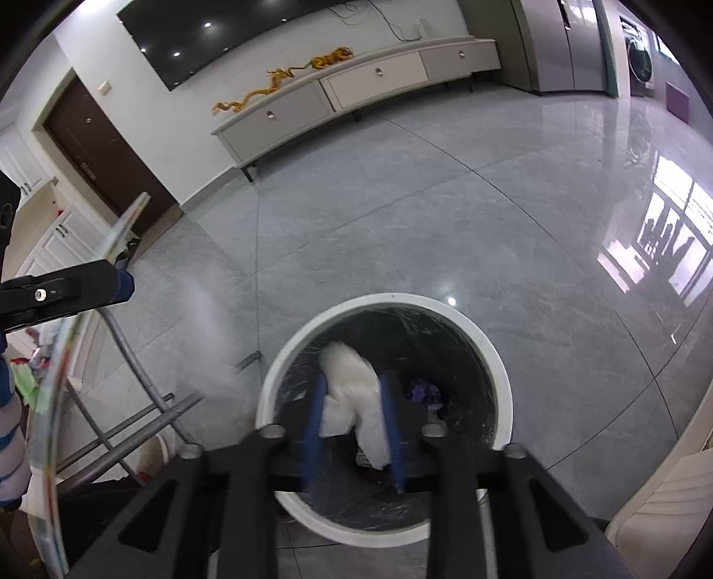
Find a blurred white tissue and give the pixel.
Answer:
(357,401)

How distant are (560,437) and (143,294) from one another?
74.09 inches

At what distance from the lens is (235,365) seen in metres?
0.694

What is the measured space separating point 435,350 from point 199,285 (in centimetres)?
102.1

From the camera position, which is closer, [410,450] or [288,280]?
[410,450]

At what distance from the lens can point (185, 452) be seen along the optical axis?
0.062 meters

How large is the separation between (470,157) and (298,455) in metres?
1.058

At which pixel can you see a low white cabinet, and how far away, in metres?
(357,94), 1.174 metres

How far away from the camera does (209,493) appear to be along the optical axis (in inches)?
2.26

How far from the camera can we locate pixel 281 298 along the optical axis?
763 mm

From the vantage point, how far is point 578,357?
39.0cm

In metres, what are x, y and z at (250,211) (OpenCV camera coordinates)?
(-0.482, -0.471, 1.182)

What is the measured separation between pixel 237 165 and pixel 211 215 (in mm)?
334

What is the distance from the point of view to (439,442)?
70mm

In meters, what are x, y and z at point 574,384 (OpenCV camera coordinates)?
(0.412, 0.137, 0.371)

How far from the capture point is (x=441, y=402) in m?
0.385

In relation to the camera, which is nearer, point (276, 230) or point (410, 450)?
point (410, 450)

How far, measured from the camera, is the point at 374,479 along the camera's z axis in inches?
13.14

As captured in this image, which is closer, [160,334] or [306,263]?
[306,263]
